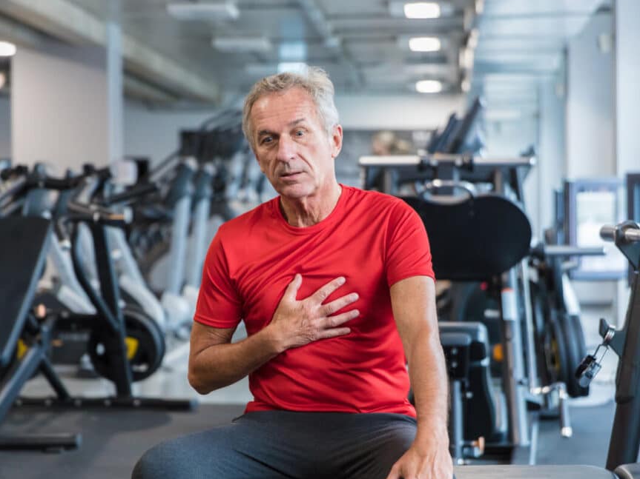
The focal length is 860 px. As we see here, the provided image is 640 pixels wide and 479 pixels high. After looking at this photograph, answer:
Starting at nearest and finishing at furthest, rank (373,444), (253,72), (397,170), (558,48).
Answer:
1. (373,444)
2. (397,170)
3. (558,48)
4. (253,72)

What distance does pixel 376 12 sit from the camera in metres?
8.88

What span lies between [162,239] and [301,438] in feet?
25.2

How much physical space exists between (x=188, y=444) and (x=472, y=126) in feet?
8.73

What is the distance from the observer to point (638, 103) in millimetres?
5012

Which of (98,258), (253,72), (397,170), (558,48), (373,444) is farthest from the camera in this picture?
(253,72)

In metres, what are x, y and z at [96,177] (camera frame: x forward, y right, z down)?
(5.44, -1.41, -0.39)

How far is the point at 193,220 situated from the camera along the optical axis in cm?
711

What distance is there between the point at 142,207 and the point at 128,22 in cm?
342

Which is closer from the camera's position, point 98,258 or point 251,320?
point 251,320

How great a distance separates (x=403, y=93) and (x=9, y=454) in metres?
11.4

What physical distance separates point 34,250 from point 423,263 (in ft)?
8.52

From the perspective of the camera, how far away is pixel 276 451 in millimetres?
1640

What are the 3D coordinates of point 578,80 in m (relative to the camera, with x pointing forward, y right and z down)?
(8.34, 2.51, -1.55)

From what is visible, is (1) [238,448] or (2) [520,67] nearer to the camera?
(1) [238,448]

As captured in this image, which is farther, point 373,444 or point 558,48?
point 558,48

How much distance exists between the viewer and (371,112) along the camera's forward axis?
14134 millimetres

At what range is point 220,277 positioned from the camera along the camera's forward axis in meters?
1.80

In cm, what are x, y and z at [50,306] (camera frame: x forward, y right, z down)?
(518, -162, 41)

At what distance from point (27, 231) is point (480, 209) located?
2094 millimetres

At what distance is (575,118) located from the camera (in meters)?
8.35

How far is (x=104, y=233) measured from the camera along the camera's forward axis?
4.41m

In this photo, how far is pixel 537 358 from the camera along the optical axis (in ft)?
12.6
